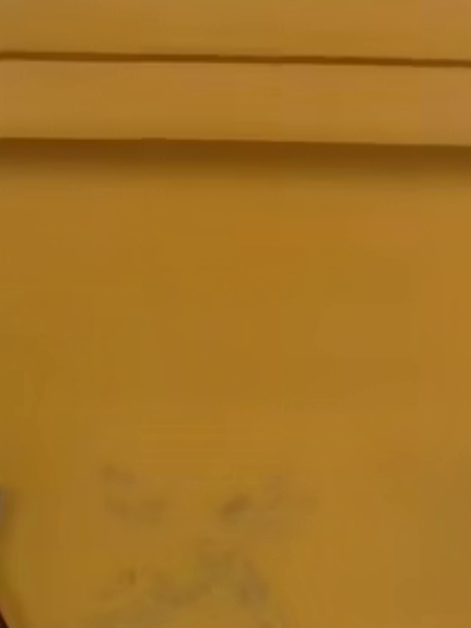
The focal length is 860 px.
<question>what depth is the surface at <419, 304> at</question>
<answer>24.4 cm</answer>
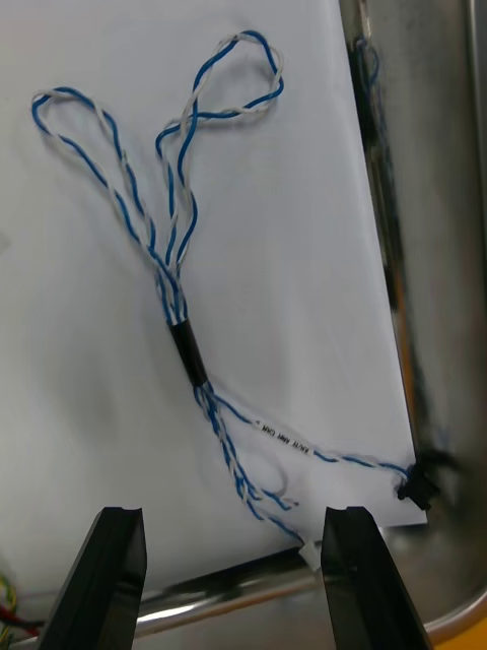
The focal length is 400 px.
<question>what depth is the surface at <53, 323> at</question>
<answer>11.1 cm</answer>
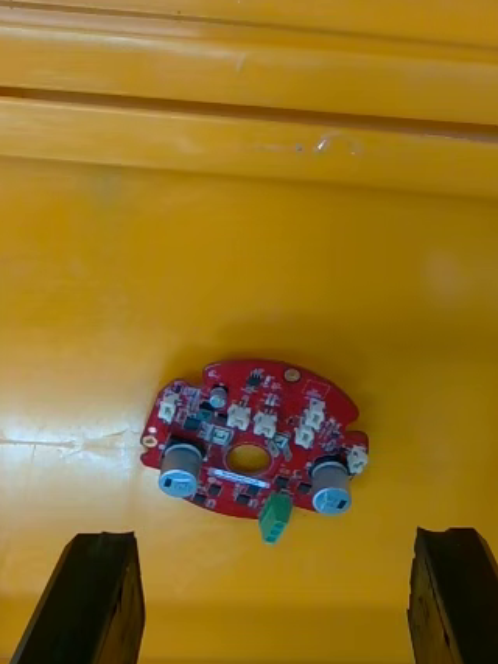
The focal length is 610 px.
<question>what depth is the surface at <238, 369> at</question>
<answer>23.9 cm</answer>
